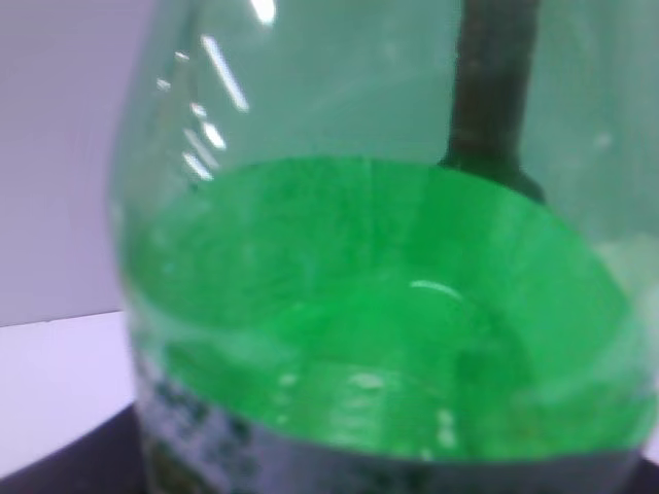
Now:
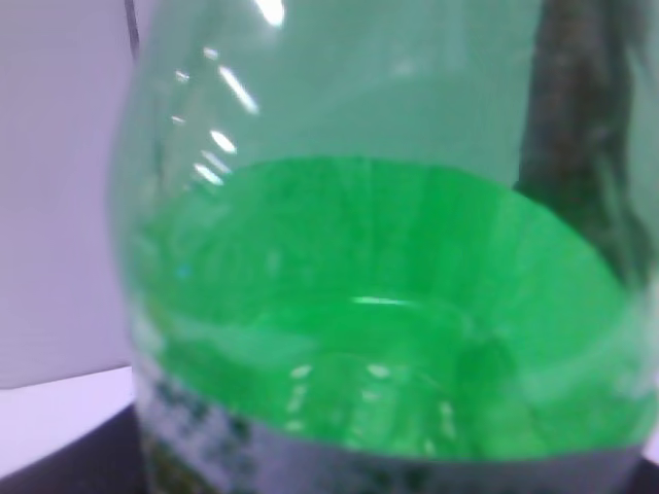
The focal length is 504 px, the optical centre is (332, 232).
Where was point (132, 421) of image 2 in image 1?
on the gripper
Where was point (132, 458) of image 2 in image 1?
on the gripper
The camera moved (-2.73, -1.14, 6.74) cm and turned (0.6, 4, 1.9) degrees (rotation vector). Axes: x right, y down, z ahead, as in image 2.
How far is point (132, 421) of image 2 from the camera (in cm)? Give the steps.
In image 1: it moves with the camera, so can't triangulate
Depth by eye ≈ 8.1 cm
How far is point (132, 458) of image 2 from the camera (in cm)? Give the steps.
In image 1: it moves with the camera, so can't triangulate
Depth by eye ≈ 6.8 cm
